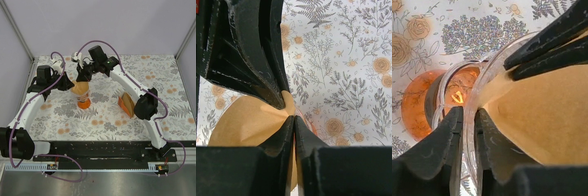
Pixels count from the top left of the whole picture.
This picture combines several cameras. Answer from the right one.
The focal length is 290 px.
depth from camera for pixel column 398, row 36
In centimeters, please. 33.0 centimeters.
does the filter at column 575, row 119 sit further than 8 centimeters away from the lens Yes.
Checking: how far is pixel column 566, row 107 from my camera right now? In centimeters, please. 16.1 centimeters.
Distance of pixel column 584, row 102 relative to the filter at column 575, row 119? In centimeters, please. 1.1 centimeters.
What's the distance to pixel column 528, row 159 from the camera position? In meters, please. 0.086 meters.
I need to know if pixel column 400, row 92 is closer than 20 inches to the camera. Yes.
